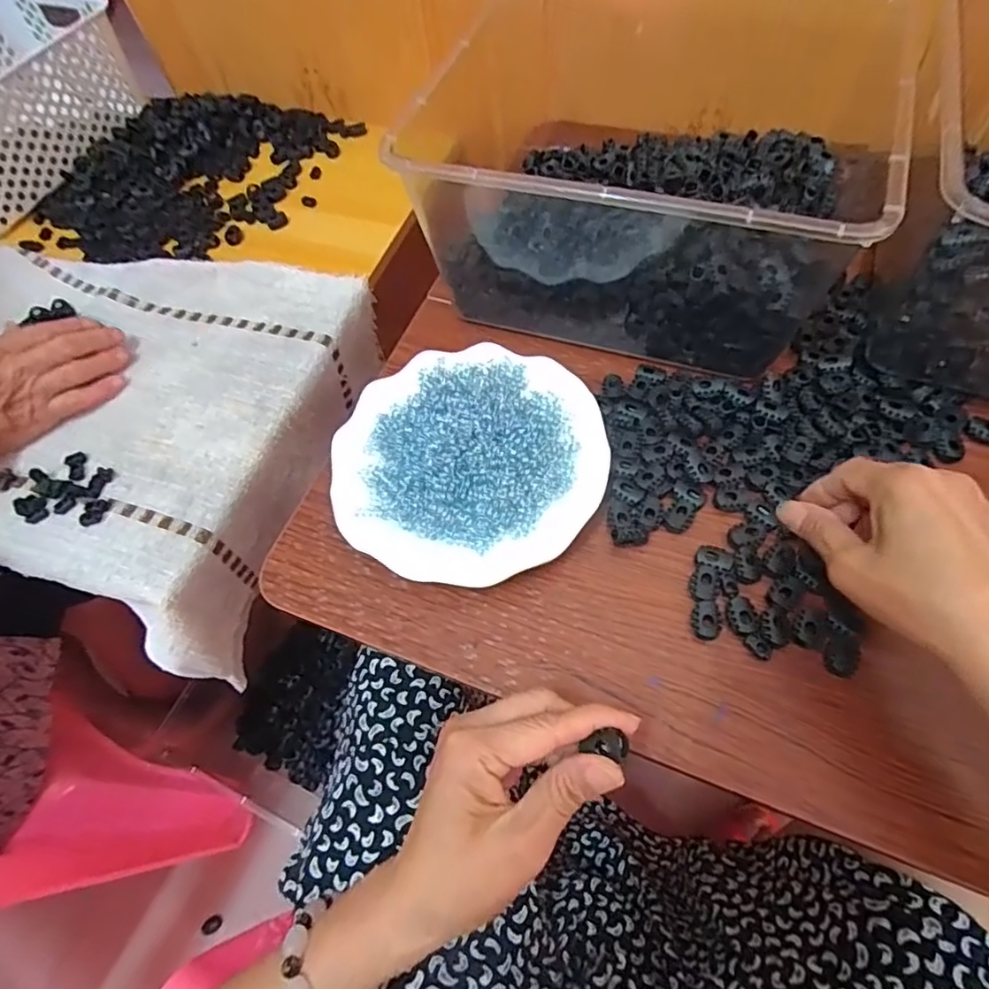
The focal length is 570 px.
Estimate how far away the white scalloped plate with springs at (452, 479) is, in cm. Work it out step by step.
Edges: (331, 465), (610, 465)
True size: about 19.1 cm
Apparent size = 610 - 331 = 279 px
Distance from the camera = focal length * true size / apparent size = 570 * 19.1 / 279 = 39.0 cm
